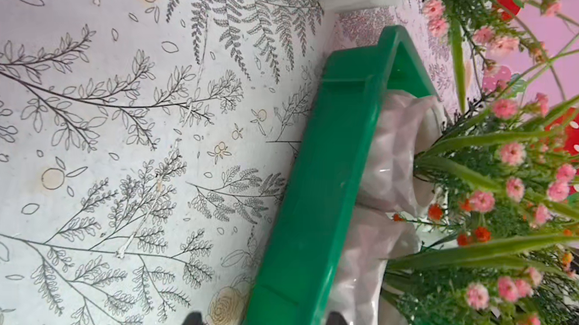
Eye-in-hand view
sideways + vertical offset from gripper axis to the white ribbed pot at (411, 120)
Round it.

It's 10 cm right and 3 cm down in the gripper's frame.

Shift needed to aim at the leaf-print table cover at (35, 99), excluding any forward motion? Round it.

It needs 10 cm left and 3 cm up.

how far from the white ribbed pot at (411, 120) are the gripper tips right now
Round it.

The gap is 20 cm.

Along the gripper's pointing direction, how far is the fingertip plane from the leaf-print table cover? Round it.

7 cm forward.

